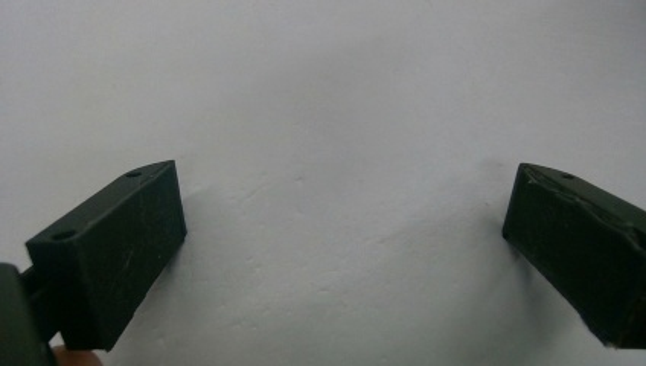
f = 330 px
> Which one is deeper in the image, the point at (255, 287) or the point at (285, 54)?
The point at (285, 54) is more distant.
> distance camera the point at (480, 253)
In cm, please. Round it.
Somewhere near 10 cm.
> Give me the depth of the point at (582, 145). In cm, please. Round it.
Around 11 cm.
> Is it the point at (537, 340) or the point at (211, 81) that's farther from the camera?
Looks like the point at (211, 81).
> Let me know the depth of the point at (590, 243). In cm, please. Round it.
6 cm.
